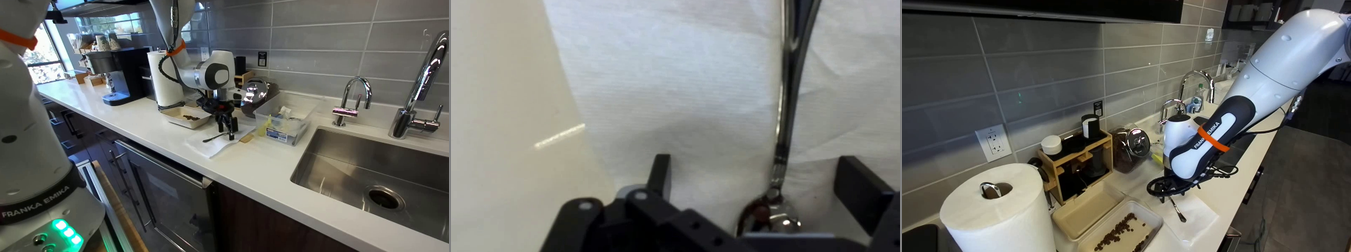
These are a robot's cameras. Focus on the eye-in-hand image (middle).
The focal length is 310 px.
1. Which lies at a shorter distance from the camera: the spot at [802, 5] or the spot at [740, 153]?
The spot at [802, 5] is in front.
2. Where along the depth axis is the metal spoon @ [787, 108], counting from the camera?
Approximately 14.5 centimetres.
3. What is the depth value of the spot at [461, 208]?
Somewhere near 18.4 centimetres.
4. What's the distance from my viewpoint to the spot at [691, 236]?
The spot at [691, 236] sits about 8.5 centimetres away.
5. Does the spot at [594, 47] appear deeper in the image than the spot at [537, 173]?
No.
